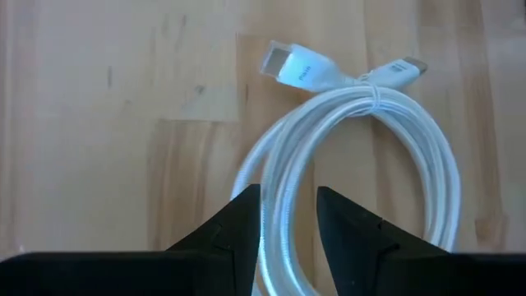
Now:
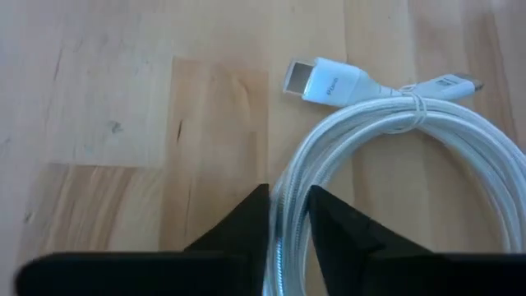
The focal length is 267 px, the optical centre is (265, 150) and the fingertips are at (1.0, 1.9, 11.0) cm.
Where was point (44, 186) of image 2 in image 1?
[157, 139]
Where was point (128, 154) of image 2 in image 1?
[212, 111]
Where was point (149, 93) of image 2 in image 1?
[222, 63]
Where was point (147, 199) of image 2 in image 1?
[229, 145]
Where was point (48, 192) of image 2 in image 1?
[160, 144]
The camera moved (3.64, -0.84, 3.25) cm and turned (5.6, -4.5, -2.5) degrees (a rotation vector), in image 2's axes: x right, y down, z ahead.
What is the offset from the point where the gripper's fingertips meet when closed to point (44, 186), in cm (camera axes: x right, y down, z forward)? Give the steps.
Match in image 1: (157, 139)
Lens distortion: small
Corrected for the turn = (157, 139) rotated by (-5.6, 4.5, 2.5) degrees = (181, 161)
Shift in x = 181 − 44 = 137 px
Pixels from centre = 181 − 265 = -84 px
Depth = (focal length × move right − pixels from centre × move ahead) ÷ shift = (267 × 3.64 − (-84) × 3.25) ÷ 137 = (971.88 − (-273)) ÷ 137 = 1244.88 ÷ 137 = 9.1 cm
Right of the camera = (x − centre x) × depth ÷ focal length = (44 − 265) × 9.1 ÷ 267 = -7.5 cm
Down from the camera = (y − centre y) × depth ÷ focal length = (186 − 150) × 9.1 ÷ 267 = 1.2 cm
From the fingertips = (right, down, depth) − fingertips = (-7.5, 1.2, 9.1) − (1.0, 1.9, 11.0) = (-8.5, -0.7, -1.9) cm
Between the fingers? no
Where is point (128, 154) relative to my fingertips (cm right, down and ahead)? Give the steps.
Match in image 1: (212, 111)
Lens distortion: small
Corrected for the turn = (212, 111) rotated by (-5.6, 4.5, 2.5) degrees = (235, 136)
Shift in x = 235 − 128 = 107 px
Pixels from centre = 235 − 265 = -30 px
Depth = (focal length × move right − pixels from centre × move ahead) ÷ shift = (267 × 3.64 − (-30) × 3.25) ÷ 107 = (971.88 − (-97.5)) ÷ 107 = 1069.38 ÷ 107 = 10.0 cm
Right of the camera = (x − centre x) × depth ÷ focal length = (128 − 265) × 10.0 ÷ 267 = -5.1 cm
Down from the camera = (y − centre y) × depth ÷ focal length = (154 − 150) × 10.0 ÷ 267 = 0.1 cm
From the fingertips = (right, down, depth) − fingertips = (-5.1, 0.1, 10.0) − (1.0, 1.9, 11.0) = (-6.1, -1.8, -1.0) cm
Between the fingers? no
